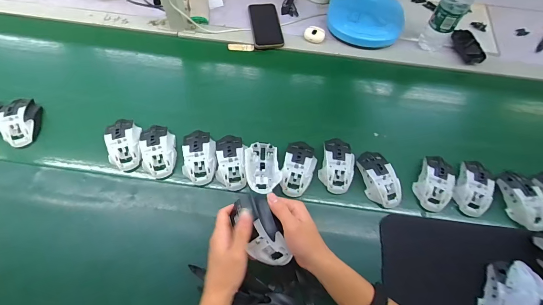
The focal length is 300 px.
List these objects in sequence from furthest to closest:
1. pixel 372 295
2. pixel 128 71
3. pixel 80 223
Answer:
1. pixel 128 71
2. pixel 80 223
3. pixel 372 295

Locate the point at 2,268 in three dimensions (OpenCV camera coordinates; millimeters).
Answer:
(-449, 193, 494)

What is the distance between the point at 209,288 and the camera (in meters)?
0.394

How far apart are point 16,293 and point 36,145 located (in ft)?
0.998

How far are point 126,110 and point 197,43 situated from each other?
0.385m

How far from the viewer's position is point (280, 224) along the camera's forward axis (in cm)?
42.4

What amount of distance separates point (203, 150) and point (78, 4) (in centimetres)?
61.7

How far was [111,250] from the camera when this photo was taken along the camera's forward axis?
519 mm

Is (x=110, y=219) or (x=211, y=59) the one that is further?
(x=211, y=59)

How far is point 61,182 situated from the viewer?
22.40 inches

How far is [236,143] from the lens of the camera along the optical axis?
59.5cm

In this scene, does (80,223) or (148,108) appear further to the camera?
(148,108)

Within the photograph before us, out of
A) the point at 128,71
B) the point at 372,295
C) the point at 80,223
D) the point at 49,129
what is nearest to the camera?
the point at 372,295

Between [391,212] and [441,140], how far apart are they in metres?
0.710

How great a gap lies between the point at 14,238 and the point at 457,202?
0.820 metres

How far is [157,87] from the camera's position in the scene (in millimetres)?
760

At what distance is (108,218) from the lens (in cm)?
54.0

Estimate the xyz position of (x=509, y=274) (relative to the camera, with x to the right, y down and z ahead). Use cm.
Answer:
(39.1, 20.0, 48.5)

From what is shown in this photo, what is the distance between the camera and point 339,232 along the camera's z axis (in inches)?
21.94

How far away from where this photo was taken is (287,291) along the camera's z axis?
494mm

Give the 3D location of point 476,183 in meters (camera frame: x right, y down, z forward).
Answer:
(0.404, 0.061, 0.584)

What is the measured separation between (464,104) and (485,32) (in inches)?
8.33
